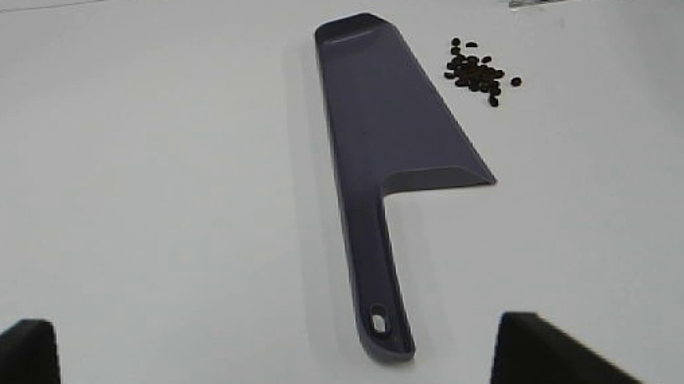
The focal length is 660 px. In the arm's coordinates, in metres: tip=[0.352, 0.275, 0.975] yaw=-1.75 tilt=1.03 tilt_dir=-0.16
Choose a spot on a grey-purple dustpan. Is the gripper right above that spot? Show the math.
Grey-purple dustpan: pixel (384, 152)
Spot straight below the gripper: below the picture
Error right in the picture ≈ 0.082 m
Error up in the picture ≈ 0.283 m
Picture right, in the arm's axes = (cos(yaw), sin(yaw)) = (cos(-1.75), sin(-1.75)) = (-0.178, -0.984)
Picture up, in the arm's axes = (-sin(yaw), cos(yaw)) = (0.984, -0.178)
Move = error right × picture right + error up × picture up = 0.082 × (-0.178, -0.984) + 0.283 × (0.984, -0.178) = (0.264, -0.131) m
Goal = tip + move = (0.352, 0.275) + (0.264, -0.131) = (0.616, 0.144) m
Distance to move = √(0.264² + (-0.131)²) = 0.295 m
Lined up (within 0.02 m)? 0.295 ≥ 0.02, so no
